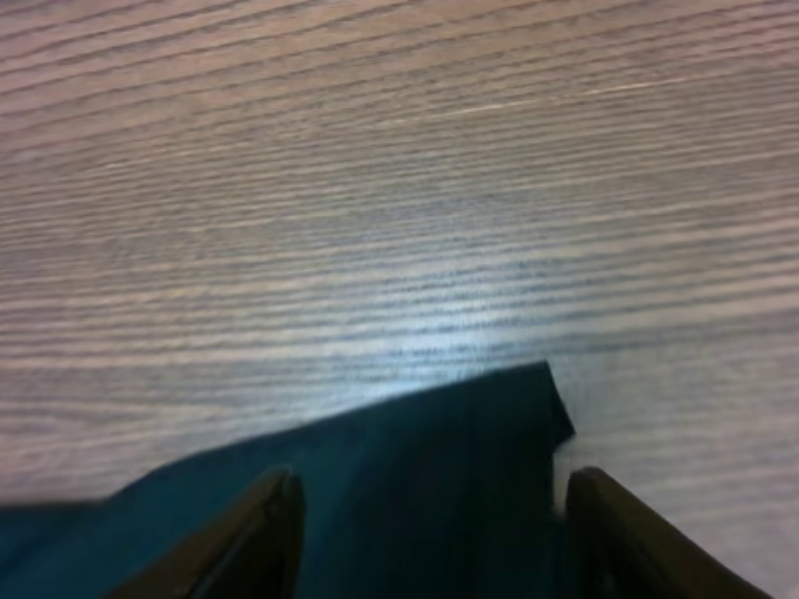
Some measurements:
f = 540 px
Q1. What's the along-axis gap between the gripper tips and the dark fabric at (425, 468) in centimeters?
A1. 5.5

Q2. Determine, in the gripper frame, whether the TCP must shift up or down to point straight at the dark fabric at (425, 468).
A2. down

